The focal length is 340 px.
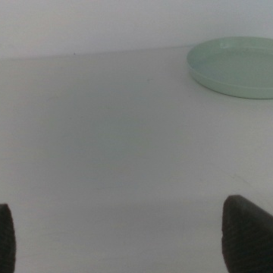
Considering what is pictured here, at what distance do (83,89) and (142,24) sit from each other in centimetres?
18.2

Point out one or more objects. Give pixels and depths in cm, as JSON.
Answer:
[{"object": "mint green bowl", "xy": [255, 67], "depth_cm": 54.7}]

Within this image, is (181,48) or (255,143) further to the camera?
(181,48)

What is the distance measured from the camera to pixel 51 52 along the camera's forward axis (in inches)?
23.86

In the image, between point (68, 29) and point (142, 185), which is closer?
point (142, 185)

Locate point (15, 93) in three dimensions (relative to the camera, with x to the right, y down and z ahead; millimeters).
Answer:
(-179, -64, 497)

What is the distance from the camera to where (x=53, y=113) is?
1.464ft

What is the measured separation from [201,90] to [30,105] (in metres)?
0.239

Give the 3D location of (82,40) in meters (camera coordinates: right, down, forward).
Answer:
(-0.094, -0.170, 0.602)

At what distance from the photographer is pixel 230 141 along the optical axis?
1.276ft

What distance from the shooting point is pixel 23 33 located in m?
0.581

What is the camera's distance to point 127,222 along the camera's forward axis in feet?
0.953

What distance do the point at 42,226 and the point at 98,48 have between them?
40.2cm

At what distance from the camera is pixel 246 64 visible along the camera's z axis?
0.562 metres

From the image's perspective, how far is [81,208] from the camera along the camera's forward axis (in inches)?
11.96

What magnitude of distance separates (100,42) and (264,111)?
0.309m

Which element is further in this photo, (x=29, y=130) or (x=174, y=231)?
(x=29, y=130)

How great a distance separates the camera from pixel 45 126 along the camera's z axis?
420mm
